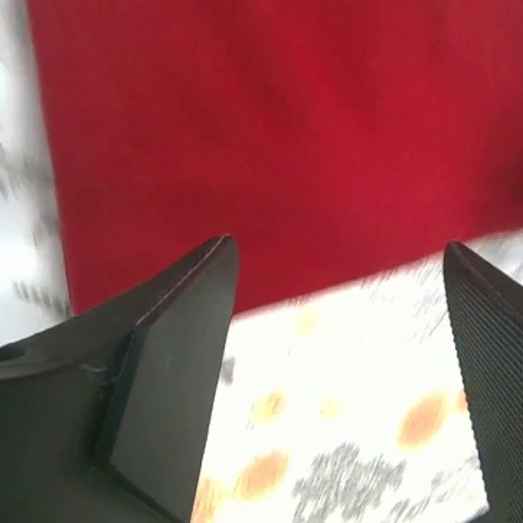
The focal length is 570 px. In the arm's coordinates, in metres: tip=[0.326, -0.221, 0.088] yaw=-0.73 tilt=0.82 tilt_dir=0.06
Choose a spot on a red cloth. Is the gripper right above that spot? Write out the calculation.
Red cloth: pixel (298, 29)
Spot straight below the gripper: (224, 183)
Gap right in the picture ~ 0.028 m
Gap up in the picture ~ 0.052 m
Picture right, in the arm's axes = (cos(yaw), sin(yaw)) = (cos(-0.73), sin(-0.73)) = (0.745, -0.667)
Picture up, in the arm's axes = (-sin(yaw), cos(yaw)) = (0.667, 0.745)
Move = gap right * picture right + gap up * picture up = 0.028 * (0.745, -0.667) + 0.052 * (0.667, 0.745) = (0.056, 0.020) m
Target = tip + move = (0.326, -0.221) + (0.056, 0.020) = (0.382, -0.201) m
Length of the move = sqrt(0.056**2 + 0.020**2) = 0.059 m
Lined up (within 0.02 m)? 0.059 >= 0.02, so no
